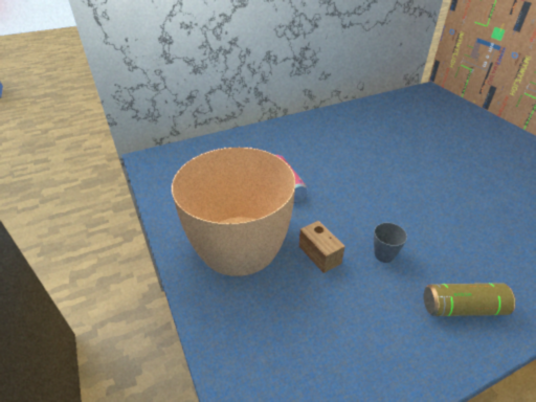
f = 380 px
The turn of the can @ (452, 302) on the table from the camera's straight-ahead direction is 90 degrees.
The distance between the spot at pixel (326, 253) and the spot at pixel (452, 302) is 22 cm.
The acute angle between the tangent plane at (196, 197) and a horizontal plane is 81 degrees.
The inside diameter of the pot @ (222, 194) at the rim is 22 cm.
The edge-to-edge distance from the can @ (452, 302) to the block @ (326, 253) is 15 cm.
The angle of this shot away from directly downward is 49 degrees.
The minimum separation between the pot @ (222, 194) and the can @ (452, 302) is 26 cm.
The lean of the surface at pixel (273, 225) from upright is 3 degrees.
